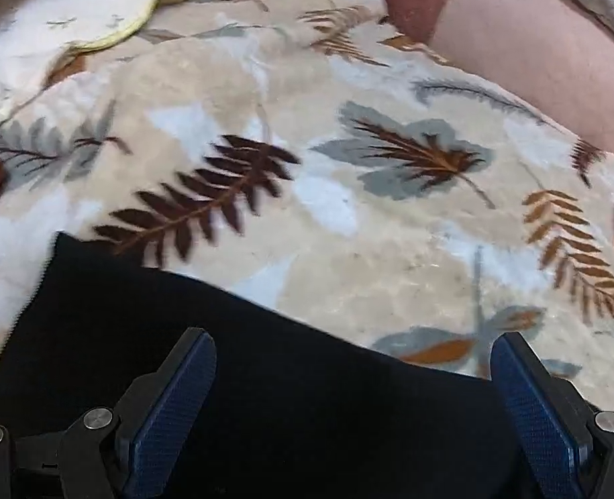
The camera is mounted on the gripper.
[INFO] the leaf-print blanket at (x=392, y=225) observed depth: 10.4 in
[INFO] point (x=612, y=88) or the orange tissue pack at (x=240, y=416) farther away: not in frame
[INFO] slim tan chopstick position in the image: slim tan chopstick not found
